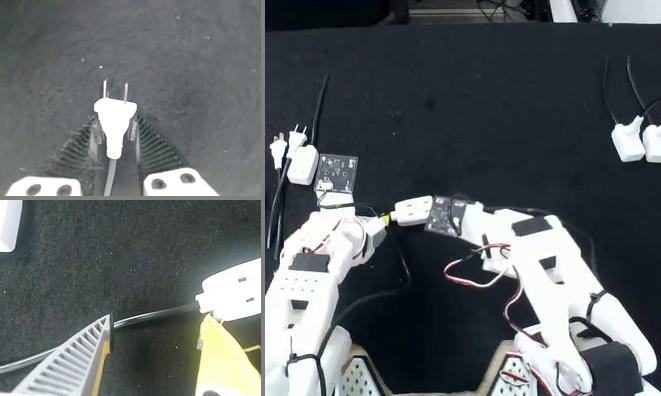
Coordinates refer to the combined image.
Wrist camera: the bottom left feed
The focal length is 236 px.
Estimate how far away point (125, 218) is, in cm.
16.7
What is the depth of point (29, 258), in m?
0.161
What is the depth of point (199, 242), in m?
0.163
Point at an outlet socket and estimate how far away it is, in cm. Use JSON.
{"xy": [251, 285], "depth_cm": 13.5}
